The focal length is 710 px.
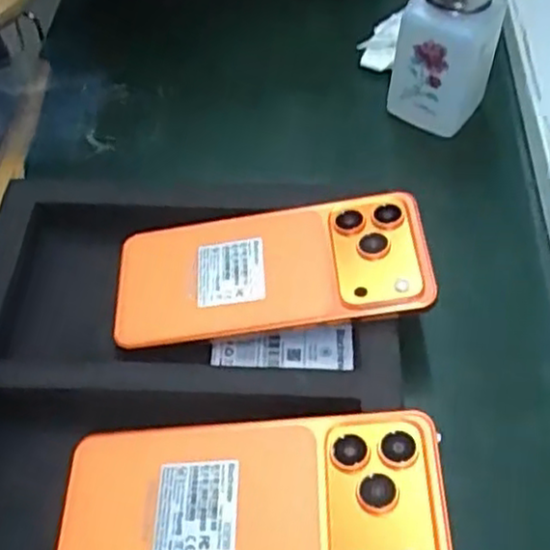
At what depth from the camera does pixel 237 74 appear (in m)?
0.57

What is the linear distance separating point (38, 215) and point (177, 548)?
207 millimetres

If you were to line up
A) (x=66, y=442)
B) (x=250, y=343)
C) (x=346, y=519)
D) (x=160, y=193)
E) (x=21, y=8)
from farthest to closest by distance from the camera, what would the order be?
1. (x=21, y=8)
2. (x=160, y=193)
3. (x=250, y=343)
4. (x=66, y=442)
5. (x=346, y=519)

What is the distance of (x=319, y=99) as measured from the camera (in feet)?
1.74

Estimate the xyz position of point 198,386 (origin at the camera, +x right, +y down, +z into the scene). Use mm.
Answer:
(-36, 52, 335)

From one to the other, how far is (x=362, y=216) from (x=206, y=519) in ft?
0.57

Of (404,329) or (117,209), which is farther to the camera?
(117,209)

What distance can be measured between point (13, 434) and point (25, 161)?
20.2cm

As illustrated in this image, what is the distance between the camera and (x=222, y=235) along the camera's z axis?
0.39m

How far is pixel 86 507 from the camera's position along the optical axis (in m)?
0.31

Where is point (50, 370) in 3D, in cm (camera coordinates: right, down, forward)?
(-10.6, 4.5, 33.8)

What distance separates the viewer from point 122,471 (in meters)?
0.32

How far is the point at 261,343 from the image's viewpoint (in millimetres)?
369

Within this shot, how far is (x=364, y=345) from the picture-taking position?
1.133ft

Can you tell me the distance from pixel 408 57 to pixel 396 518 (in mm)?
290

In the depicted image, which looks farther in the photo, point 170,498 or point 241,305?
point 241,305

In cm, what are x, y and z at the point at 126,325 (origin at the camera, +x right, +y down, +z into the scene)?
(-7.6, 2.6, 36.5)

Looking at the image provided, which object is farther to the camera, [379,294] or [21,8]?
[21,8]

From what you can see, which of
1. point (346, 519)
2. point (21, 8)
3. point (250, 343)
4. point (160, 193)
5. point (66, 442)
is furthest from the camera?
point (21, 8)

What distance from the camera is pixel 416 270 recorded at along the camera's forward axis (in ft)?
1.17

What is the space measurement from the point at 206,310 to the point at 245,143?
200 millimetres

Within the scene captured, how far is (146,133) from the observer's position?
47.2cm

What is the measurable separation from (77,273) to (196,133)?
0.18 meters
